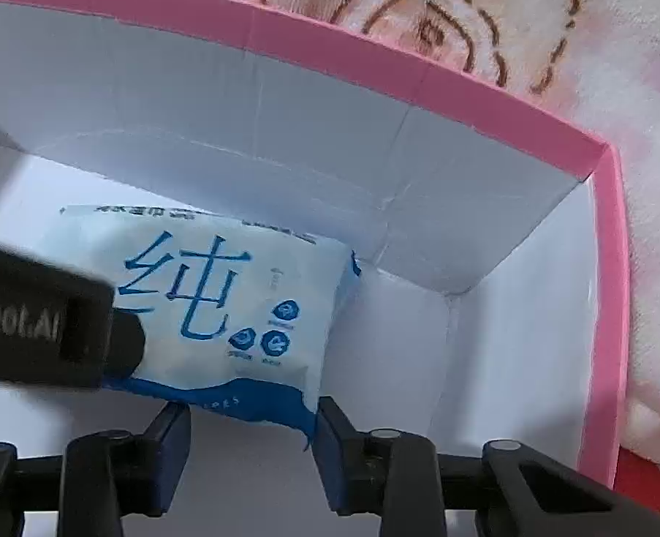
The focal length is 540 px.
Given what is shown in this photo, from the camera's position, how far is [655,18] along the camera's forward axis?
0.399ft

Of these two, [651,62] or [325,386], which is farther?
[325,386]

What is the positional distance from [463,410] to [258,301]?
0.078 m

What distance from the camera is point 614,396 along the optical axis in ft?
0.318

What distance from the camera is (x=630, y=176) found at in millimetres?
147

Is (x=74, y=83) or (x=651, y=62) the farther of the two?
(x=74, y=83)

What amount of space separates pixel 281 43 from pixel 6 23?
93 mm

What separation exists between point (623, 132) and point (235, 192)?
0.438 feet

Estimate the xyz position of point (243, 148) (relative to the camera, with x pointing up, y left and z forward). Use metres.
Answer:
(0.039, 0.027, 0.170)

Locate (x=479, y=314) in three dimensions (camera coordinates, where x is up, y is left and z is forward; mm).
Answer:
(-16, -54, 190)

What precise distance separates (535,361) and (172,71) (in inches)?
5.07

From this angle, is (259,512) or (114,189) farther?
(114,189)

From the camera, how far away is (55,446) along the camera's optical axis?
16.7 centimetres

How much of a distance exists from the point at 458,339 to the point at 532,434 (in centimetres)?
8.0

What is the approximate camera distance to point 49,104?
175mm

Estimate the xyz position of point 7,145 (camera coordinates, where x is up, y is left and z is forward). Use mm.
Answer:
(57, 143, 210)

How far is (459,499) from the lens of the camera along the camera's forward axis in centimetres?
9.0

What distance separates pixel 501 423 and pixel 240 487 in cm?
9.0

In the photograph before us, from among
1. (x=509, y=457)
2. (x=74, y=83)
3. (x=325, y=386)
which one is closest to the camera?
(x=509, y=457)

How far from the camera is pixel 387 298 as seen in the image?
0.209 m

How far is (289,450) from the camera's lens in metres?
0.181

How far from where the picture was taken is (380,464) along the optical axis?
0.096 metres

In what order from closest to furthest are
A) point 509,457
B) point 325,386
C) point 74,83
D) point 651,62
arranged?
point 509,457 → point 651,62 → point 74,83 → point 325,386
